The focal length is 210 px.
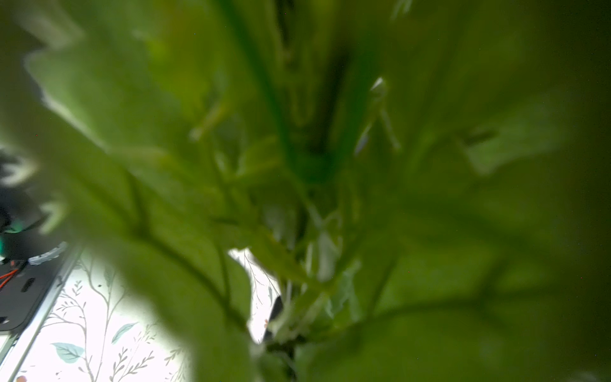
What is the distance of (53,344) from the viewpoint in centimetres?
22.9

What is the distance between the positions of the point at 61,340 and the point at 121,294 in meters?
0.061

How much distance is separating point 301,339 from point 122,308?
32.6 centimetres

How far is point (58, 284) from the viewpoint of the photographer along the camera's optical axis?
0.865 feet

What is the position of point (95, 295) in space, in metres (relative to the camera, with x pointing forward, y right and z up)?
(0.271, -0.251, -0.130)

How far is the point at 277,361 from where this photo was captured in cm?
6.1

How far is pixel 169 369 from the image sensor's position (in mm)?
252

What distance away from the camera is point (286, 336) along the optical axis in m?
0.060

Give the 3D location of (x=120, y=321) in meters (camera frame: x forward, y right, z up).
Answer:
(0.264, -0.214, -0.156)

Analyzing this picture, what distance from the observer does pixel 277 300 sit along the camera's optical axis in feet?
0.285

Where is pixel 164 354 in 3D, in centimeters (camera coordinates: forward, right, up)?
(25.9, -15.7, -19.1)

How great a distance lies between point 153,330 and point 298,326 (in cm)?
30.9

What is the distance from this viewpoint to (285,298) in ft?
0.198

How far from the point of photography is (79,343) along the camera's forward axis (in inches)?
9.36

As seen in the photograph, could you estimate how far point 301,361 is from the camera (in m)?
0.075
